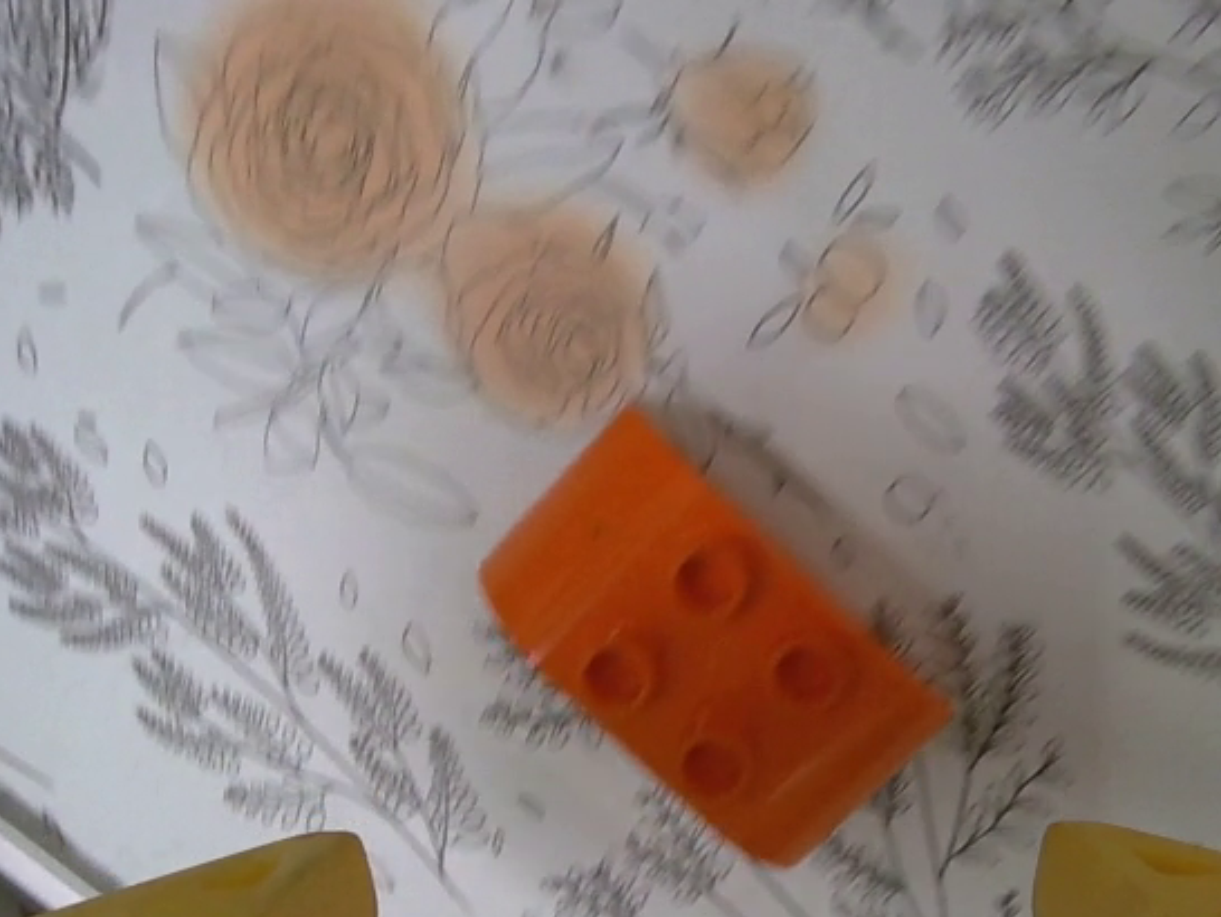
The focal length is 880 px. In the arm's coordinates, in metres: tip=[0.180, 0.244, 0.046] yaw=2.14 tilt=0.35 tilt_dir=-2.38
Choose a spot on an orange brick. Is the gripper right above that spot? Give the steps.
Orange brick: at (712, 665)
Where the gripper would land: (714, 801)
Error right in the picture ~ 0.001 m
Error up in the picture ~ 0.017 m
Picture right, in the arm's axes = (cos(yaw), sin(yaw)) = (cos(2.14), sin(2.14)) = (-0.539, 0.842)
Picture up, in the arm's axes = (-sin(yaw), cos(yaw)) = (-0.842, -0.539)
Move = error right * picture right + error up * picture up = 0.001 * (-0.539, 0.842) + 0.017 * (-0.842, -0.539) = (-0.015, -0.008) m
New position = tip + move = (0.180, 0.244) + (-0.015, -0.008) = (0.165, 0.236) m
Distance to move = sqrt((-0.015)**2 + (-0.008)**2) = 0.017 m
Lined up (within 0.02 m)? 0.017 < 0.02, so yes
